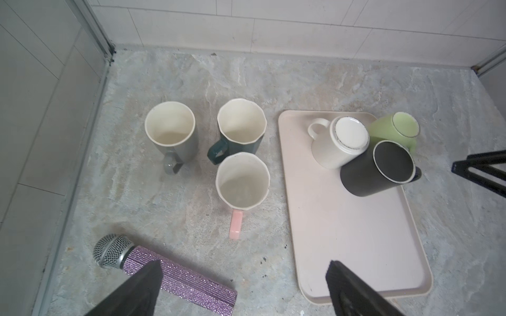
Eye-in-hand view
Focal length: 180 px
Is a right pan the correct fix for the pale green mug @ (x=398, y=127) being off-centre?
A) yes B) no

A

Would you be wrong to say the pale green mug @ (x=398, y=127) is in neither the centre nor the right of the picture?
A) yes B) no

A

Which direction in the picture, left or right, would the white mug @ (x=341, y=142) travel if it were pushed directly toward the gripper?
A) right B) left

B

